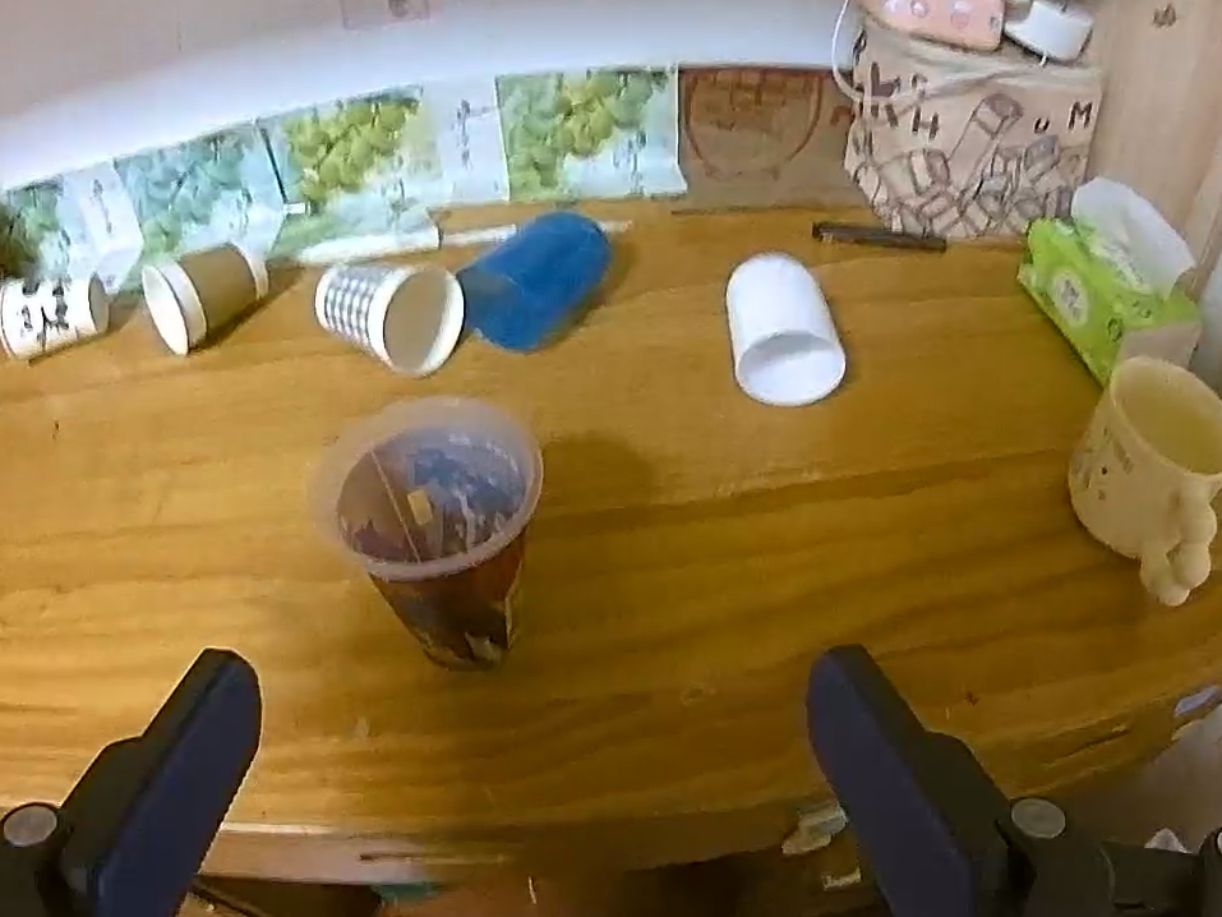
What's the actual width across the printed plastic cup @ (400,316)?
My estimate is 2.4 inches.
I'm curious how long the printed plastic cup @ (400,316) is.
Probably 3.9 inches.
